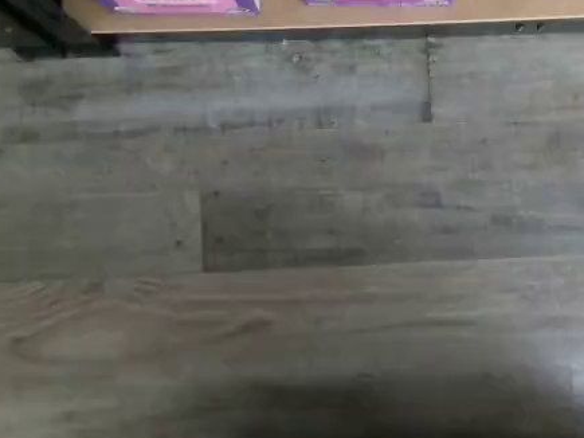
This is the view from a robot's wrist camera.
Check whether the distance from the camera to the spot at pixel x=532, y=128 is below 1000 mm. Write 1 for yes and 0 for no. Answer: 1
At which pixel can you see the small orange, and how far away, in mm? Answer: No small orange in this image.
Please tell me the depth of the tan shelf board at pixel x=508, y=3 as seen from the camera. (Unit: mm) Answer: Roughly 755 mm.
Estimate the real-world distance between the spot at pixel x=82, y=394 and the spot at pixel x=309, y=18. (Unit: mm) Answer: Roughly 437 mm.
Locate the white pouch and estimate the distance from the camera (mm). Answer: No white pouch in view.
